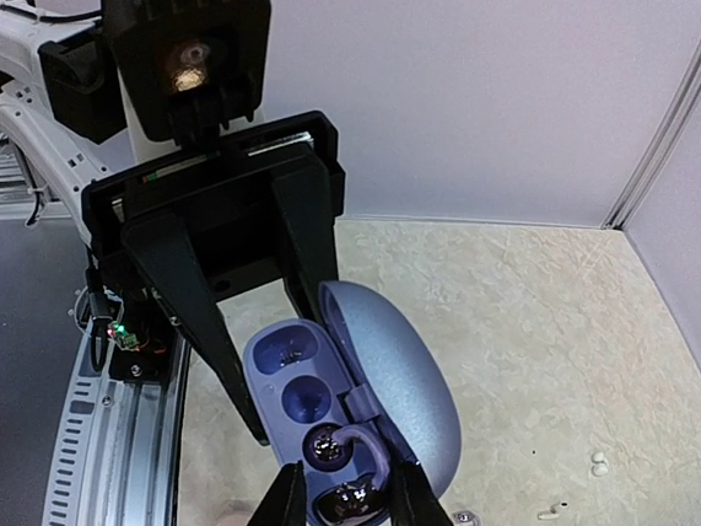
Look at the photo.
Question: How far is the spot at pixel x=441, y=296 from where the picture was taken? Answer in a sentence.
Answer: I'd estimate 51.5 cm.

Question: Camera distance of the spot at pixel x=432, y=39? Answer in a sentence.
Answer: That's 46.2 cm.

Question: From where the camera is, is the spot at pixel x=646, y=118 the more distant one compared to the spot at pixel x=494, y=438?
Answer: yes

